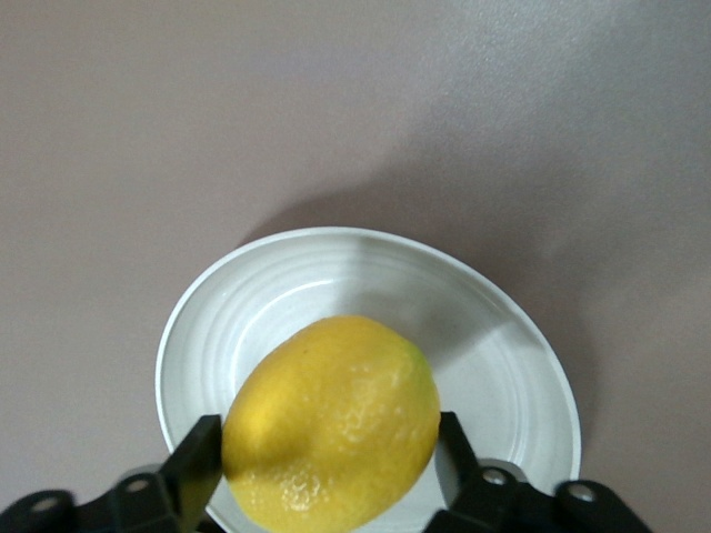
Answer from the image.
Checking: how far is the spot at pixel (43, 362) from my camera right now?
roughly 26.1 cm
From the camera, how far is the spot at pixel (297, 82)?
roughly 18.0 cm
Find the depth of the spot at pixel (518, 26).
roughly 15.6 cm
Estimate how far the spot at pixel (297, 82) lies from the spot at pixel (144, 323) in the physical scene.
roughly 15.2 cm
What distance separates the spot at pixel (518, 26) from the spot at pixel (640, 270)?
roughly 10.6 cm
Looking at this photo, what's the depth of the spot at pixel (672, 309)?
roughly 17.2 cm
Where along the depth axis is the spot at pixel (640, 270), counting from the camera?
roughly 17.0 cm
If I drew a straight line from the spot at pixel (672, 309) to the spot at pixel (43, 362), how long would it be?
roughly 33.5 cm
